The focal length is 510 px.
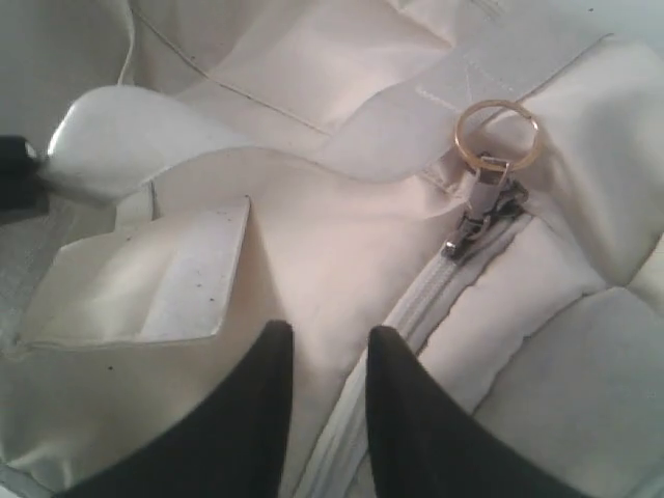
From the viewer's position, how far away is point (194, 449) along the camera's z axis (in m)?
0.068

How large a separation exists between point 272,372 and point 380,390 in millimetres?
21

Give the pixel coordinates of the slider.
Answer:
(483, 213)

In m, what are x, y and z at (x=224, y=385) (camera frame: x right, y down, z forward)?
(-0.018, 0.027, 0.087)

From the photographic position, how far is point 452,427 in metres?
0.077

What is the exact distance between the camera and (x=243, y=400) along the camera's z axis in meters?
0.082

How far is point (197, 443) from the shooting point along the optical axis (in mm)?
70

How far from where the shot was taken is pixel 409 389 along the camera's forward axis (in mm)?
88

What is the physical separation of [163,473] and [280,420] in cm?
3.9

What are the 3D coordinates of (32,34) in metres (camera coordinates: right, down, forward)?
(-0.148, -0.096, 0.257)

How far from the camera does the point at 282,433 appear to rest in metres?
0.104

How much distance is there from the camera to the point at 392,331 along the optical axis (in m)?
0.114

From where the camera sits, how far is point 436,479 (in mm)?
63
